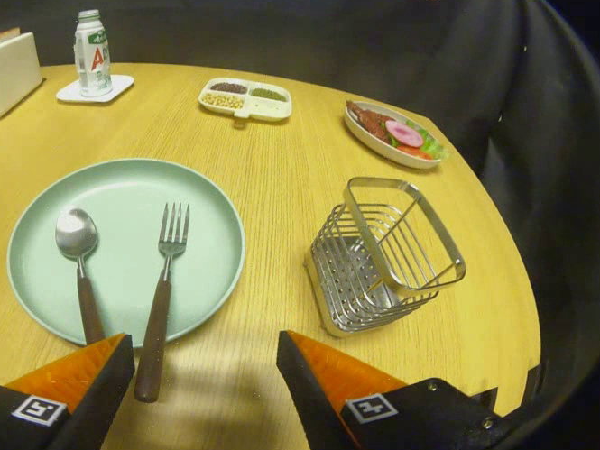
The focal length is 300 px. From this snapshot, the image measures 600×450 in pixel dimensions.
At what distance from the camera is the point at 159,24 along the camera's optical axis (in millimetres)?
483

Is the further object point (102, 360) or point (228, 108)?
point (228, 108)

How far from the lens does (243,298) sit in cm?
22.9

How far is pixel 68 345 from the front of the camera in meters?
0.15

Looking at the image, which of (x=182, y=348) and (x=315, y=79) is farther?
(x=315, y=79)

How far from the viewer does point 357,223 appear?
0.630 feet

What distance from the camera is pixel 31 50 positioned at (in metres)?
0.31

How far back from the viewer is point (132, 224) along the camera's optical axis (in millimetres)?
236

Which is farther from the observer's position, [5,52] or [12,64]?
[12,64]

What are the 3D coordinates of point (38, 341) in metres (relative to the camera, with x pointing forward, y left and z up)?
(0.138, 0.182, -0.105)

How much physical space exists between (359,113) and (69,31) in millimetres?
760

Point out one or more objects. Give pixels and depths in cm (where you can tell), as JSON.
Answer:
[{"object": "fork", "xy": [162, 297], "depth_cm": 17.9}, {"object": "plate", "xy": [208, 247], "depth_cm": 24.4}, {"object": "wire cutlery holder", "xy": [385, 256]}, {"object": "spoon", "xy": [80, 265], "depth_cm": 18.5}]

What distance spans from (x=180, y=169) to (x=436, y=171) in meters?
0.43

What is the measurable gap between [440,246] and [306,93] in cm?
45.2

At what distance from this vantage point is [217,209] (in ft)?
0.87

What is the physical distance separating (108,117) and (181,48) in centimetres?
35.2

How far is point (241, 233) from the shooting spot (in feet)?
0.79

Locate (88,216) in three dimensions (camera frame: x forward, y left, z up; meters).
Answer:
(0.213, 0.184, 0.008)
